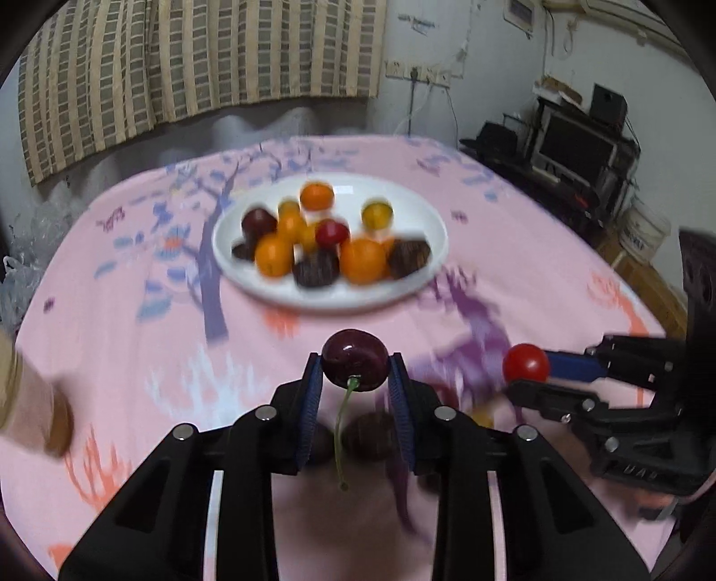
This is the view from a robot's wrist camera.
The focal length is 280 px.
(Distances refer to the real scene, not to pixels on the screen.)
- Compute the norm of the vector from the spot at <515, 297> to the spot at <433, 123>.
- 114.3 centimeters
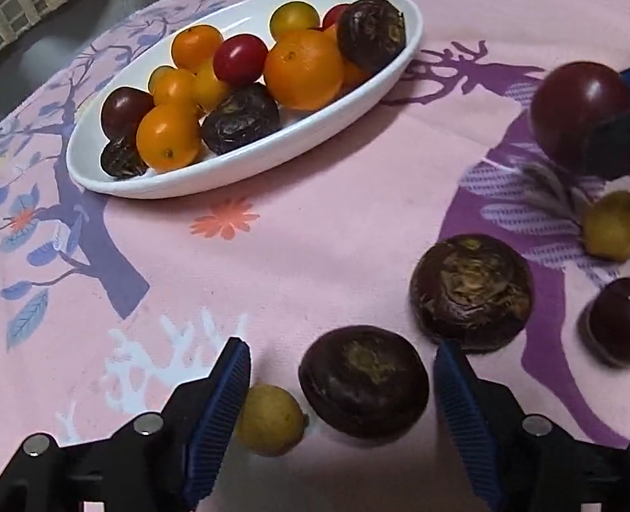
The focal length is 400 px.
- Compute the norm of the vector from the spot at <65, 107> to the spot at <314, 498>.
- 43.4 centimeters
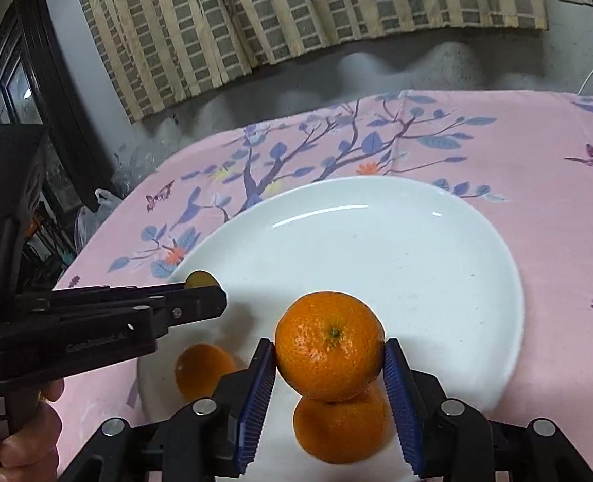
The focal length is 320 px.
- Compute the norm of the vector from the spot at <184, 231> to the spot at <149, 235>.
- 7.3 centimeters
